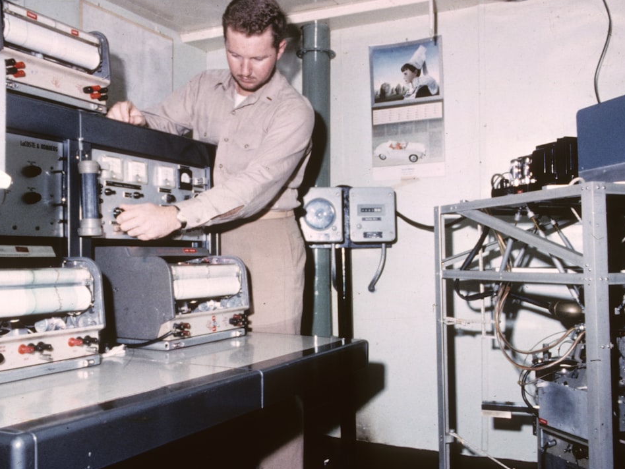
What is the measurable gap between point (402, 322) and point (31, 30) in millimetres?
2372

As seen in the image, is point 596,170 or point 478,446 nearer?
point 596,170

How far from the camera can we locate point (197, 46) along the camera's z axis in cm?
354

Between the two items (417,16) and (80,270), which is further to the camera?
(417,16)

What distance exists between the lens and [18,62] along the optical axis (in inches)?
60.4

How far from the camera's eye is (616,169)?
76.0 inches

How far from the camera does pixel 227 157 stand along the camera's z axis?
2.13 meters

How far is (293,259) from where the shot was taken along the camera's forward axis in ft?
7.26

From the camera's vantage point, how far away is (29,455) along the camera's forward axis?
2.49ft

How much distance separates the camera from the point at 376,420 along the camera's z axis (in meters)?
3.15

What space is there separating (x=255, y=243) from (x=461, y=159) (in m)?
1.47

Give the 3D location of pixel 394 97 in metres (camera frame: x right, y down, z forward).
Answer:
(0.50, -0.84, 3.15)

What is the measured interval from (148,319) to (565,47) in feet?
8.55

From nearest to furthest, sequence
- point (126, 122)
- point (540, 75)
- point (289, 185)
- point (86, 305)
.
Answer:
point (86, 305)
point (126, 122)
point (289, 185)
point (540, 75)

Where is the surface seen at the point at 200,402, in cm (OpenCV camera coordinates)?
(-23, 34, 106)

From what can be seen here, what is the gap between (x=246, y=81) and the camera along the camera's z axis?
210 cm

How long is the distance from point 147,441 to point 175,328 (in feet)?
2.08

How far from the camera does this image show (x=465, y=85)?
3.01 metres

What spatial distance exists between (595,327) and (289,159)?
1.21 meters

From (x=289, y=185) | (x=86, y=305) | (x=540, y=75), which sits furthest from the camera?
(x=540, y=75)

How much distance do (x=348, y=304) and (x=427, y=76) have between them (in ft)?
4.71

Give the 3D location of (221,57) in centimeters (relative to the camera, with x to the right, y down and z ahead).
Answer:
(-63, -122, 359)

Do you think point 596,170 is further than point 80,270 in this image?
Yes
